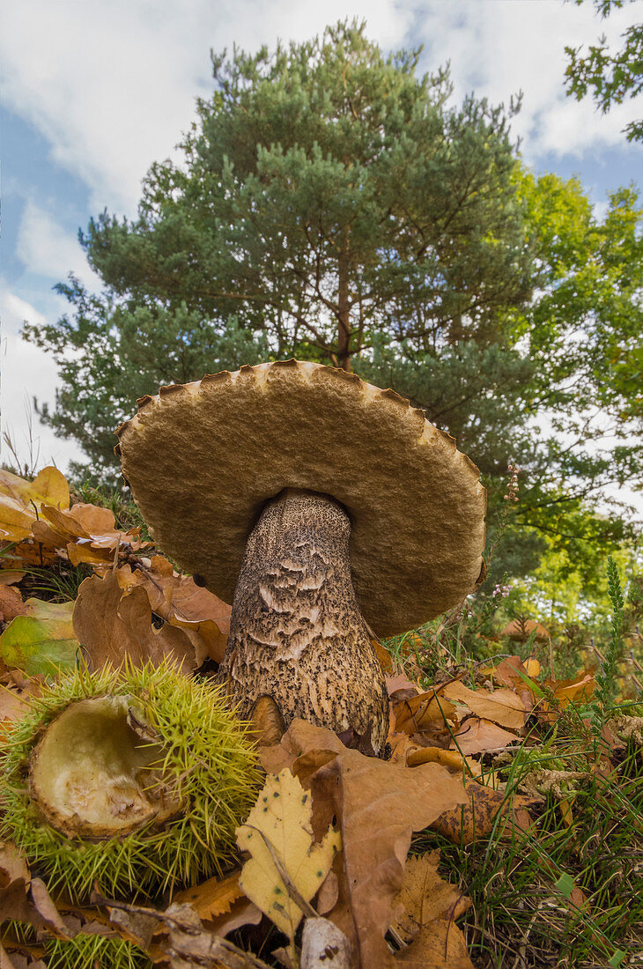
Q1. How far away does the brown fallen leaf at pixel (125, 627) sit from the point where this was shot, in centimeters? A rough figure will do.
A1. About 21 centimeters

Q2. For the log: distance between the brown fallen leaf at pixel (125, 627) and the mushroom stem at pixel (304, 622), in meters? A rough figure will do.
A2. About 0.07 meters

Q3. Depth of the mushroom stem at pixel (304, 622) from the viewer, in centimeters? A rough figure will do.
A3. About 24 centimeters

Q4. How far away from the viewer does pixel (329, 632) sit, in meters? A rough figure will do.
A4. About 0.24 meters

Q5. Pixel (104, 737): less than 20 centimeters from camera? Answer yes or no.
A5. Yes

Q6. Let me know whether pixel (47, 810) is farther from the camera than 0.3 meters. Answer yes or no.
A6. No

